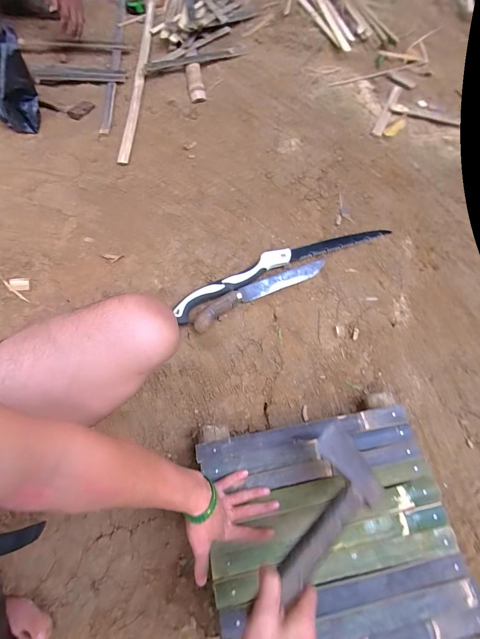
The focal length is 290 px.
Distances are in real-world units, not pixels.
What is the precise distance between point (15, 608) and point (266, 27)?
1.792m

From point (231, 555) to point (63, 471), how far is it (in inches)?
14.23

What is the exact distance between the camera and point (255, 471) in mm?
528

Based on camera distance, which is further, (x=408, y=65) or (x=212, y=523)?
(x=408, y=65)

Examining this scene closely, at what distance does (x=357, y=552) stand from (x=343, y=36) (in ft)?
5.260

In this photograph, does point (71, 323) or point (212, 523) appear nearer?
point (71, 323)

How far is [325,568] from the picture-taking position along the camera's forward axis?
1.552 ft

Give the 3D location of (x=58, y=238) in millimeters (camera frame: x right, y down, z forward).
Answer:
(-478, -214, 777)

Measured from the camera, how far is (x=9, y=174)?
2.722 feet

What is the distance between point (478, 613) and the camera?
460mm

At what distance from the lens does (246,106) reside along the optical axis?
973mm

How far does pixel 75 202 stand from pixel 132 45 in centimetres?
69.8

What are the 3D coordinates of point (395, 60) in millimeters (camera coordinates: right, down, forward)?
(561, -935, 1062)

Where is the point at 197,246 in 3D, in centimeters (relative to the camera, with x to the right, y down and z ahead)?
(-10.7, -18.2, 73.3)

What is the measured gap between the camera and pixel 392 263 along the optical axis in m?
0.750

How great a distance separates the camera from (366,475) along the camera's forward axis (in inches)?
17.61

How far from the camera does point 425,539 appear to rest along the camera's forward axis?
49.7 centimetres

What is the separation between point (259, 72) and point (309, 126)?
315mm

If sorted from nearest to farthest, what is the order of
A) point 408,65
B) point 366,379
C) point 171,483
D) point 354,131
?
point 171,483 < point 366,379 < point 354,131 < point 408,65

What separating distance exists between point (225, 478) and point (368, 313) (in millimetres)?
489

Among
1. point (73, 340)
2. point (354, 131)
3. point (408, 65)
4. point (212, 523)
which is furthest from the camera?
point (408, 65)

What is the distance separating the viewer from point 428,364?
68.1 centimetres

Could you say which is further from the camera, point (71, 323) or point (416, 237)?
point (416, 237)
